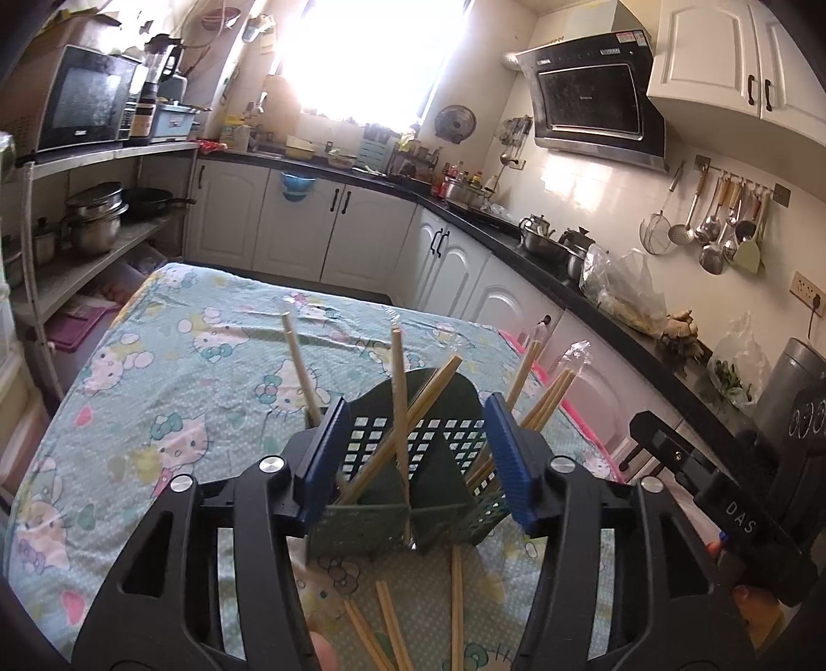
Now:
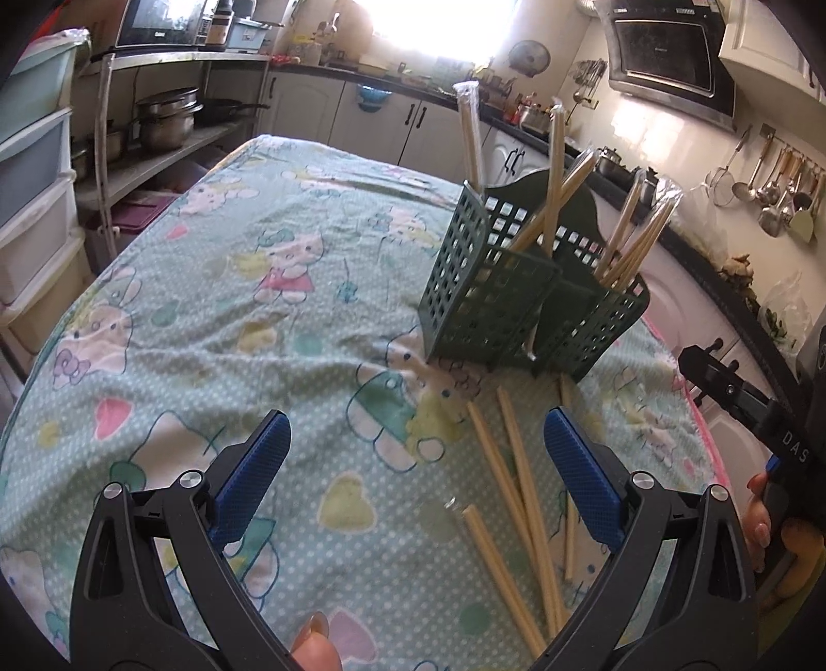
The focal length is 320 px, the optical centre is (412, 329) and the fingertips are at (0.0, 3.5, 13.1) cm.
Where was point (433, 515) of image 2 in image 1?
out of view
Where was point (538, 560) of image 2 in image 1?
out of view
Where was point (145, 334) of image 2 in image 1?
[77, 536]
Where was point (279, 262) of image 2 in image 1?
[169, 461]
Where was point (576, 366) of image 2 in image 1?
[471, 535]
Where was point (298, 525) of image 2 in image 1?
out of view
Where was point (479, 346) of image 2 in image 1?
[353, 548]
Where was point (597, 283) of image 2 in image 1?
[465, 491]
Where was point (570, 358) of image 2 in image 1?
[461, 533]
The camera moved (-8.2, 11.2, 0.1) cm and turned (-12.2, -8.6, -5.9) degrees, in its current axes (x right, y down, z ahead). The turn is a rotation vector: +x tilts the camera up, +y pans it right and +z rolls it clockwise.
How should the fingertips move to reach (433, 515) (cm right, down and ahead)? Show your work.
Same point in image 1: out of view, so can't triangulate
Estimated depth ≈ 15.9 cm
Right of the camera ≈ 1.2 cm
Down from the camera ≈ 10.6 cm
Offset = (right, down, depth) - fingertips = (1.2, 10.6, 15.9) - (0.0, 3.5, 13.1) = (1.2, 7.1, 2.8) cm
Between the fingers? no
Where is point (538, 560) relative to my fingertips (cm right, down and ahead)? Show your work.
Same point in image 1: out of view, so can't triangulate
Estimated depth ≈ 14.5 cm
Right of the camera ≈ 7.7 cm
Down from the camera ≈ 14.1 cm
Offset = (right, down, depth) - fingertips = (7.7, 14.1, 14.5) - (0.0, 3.5, 13.1) = (7.7, 10.6, 1.4) cm
Between the fingers? no
